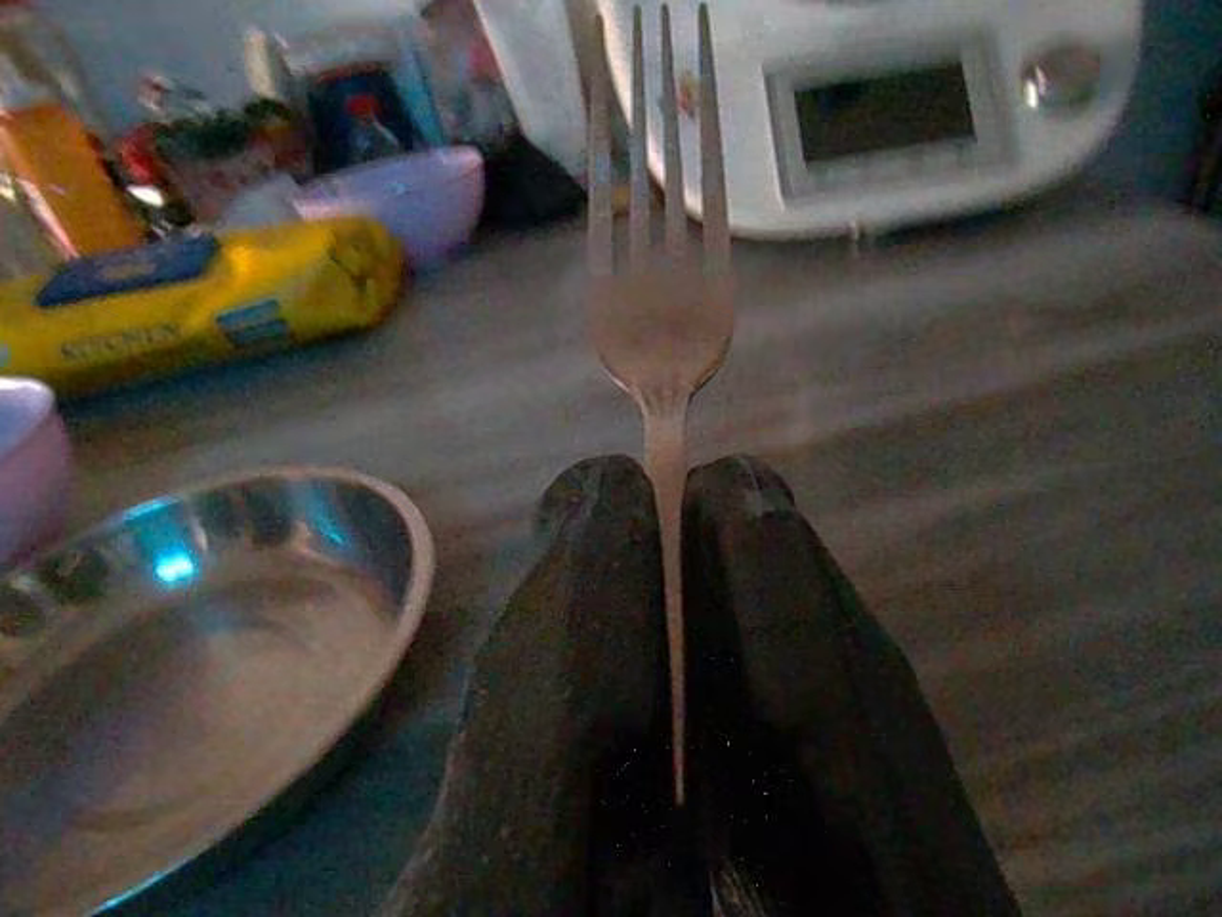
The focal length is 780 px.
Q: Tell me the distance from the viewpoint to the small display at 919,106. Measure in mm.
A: 403 millimeters
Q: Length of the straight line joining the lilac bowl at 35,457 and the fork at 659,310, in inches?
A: 9.2 inches
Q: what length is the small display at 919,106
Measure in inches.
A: 3.4 inches
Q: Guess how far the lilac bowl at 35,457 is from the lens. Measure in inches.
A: 9.8 inches
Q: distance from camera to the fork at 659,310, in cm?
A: 11.9 centimeters
